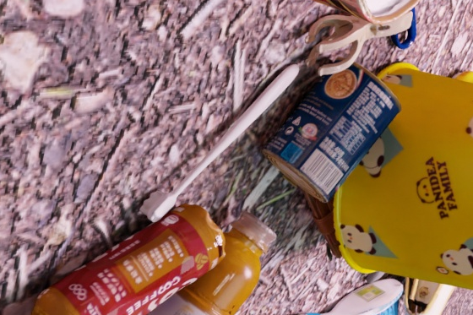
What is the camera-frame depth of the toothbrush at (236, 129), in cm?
62.2
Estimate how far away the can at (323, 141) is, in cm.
69.0
